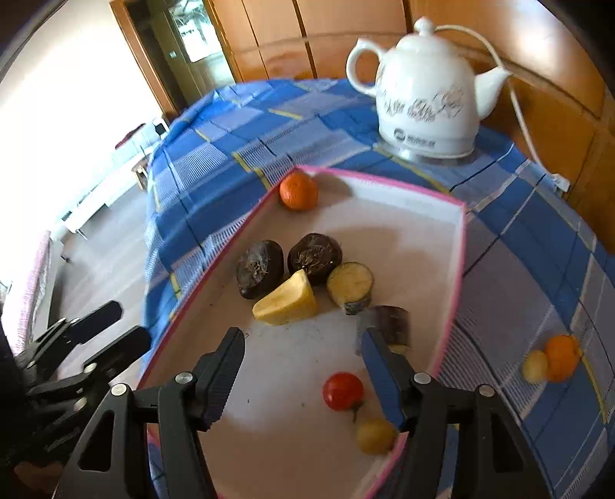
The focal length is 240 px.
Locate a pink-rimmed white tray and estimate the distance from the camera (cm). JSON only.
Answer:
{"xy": [459, 246], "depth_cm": 15.5}

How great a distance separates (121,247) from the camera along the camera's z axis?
1285 mm

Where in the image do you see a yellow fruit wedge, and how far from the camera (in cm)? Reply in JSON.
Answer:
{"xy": [286, 301], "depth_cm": 15.5}

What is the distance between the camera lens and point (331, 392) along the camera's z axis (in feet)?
0.423

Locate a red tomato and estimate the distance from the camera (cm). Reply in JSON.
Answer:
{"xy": [343, 390], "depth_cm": 12.7}

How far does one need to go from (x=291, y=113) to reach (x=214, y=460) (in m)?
0.561

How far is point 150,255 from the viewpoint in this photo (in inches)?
10.93

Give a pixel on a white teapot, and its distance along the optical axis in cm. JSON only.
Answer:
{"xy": [425, 96], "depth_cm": 18.3}

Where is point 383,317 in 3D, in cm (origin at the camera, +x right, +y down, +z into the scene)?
(4.9, 3.0, 13.5)

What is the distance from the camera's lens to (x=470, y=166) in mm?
238

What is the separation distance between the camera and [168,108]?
173.2 cm

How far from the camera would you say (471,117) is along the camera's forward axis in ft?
0.596

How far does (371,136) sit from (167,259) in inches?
13.09

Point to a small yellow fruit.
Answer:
(535, 367)

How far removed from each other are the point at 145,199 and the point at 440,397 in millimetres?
2029

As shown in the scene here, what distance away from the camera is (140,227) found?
52.18 inches

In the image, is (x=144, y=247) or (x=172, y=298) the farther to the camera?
(x=144, y=247)

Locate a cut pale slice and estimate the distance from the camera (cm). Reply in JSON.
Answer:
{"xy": [350, 286], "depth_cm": 16.0}

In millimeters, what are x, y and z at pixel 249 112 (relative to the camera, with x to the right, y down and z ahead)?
(-135, -400, 500)

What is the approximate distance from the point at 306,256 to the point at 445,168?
22.3cm

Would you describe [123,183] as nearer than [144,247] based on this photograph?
No

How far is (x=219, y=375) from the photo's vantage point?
7.8cm
